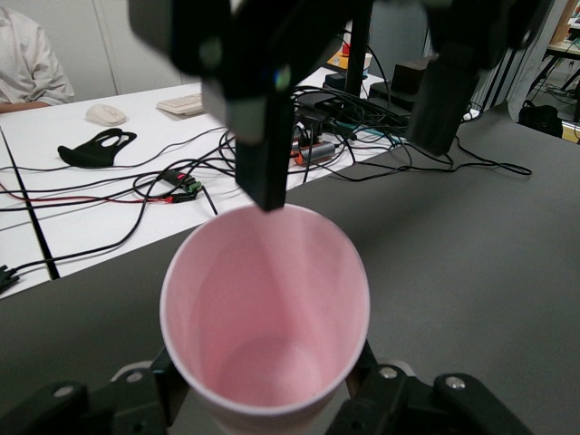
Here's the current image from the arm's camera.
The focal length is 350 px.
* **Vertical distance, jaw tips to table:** 21.3 centimetres
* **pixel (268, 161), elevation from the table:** 29.7 centimetres
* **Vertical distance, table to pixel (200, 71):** 33.0 centimetres
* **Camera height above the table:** 36.2 centimetres
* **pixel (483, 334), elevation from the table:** 0.0 centimetres
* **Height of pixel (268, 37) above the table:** 34.0 centimetres
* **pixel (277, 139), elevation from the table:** 30.6 centimetres
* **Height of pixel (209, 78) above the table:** 32.8 centimetres
